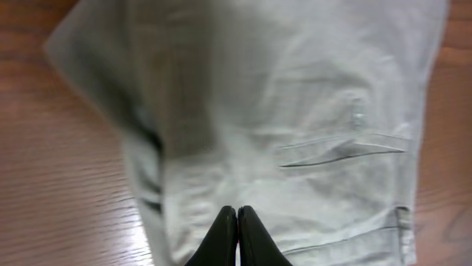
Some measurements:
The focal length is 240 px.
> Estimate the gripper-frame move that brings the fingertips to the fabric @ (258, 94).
Right by 1.4 centimeters, up by 2.7 centimeters, forward by 7.7 centimeters.
